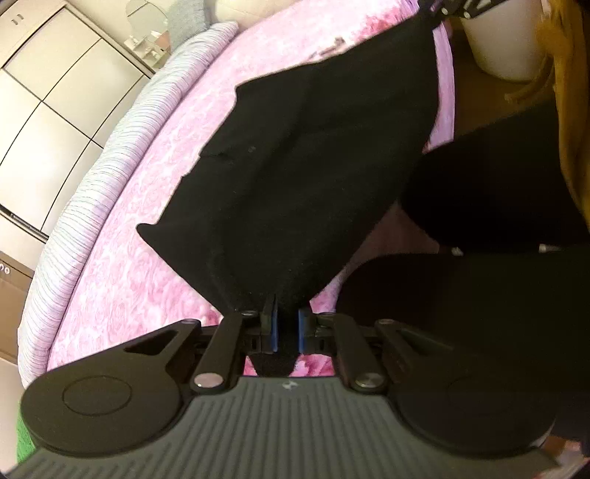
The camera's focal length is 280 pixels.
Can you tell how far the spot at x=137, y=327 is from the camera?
About 369mm.
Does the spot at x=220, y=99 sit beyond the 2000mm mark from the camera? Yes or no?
No.
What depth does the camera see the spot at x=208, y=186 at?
About 385mm.
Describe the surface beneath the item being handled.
It is a bed covered with a pink and white patterned sheet.
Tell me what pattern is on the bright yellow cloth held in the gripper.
The cloth in the gripper is plain black, not bright yellow.
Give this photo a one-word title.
Laundry
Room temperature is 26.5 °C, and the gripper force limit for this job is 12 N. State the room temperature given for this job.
The room temperature is 26.5 °C.
